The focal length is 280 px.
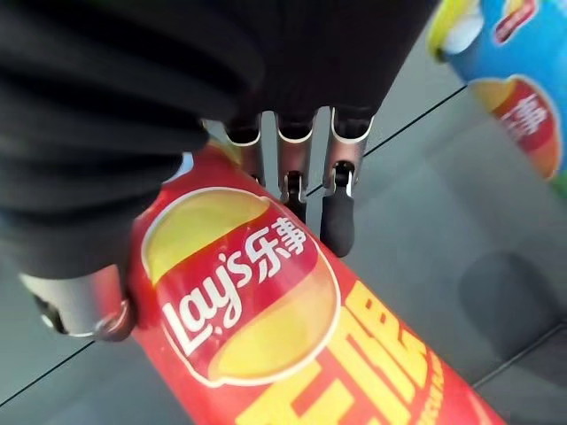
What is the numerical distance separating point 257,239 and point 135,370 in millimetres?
238

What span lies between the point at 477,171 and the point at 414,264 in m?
0.095

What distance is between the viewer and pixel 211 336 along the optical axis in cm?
7.3

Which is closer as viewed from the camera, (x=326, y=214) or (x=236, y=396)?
(x=236, y=396)

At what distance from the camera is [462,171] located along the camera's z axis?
239mm

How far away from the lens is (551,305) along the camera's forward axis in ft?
0.721

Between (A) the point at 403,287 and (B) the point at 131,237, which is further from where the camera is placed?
(A) the point at 403,287

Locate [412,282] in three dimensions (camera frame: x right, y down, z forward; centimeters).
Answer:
(11.8, 4.7, 23.4)

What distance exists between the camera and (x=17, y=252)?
0.056m

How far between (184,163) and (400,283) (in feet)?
0.679

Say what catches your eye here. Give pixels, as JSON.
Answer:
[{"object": "red can", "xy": [267, 336]}]

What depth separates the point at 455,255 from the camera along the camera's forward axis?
0.762 feet

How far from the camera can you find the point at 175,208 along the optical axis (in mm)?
87

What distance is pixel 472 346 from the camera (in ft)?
0.731

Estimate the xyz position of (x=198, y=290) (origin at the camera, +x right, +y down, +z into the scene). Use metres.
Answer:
(-0.019, 0.018, 0.077)

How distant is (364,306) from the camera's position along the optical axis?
81mm

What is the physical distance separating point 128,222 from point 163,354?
0.135 feet

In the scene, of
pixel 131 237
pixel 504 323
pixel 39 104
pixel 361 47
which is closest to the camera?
pixel 39 104
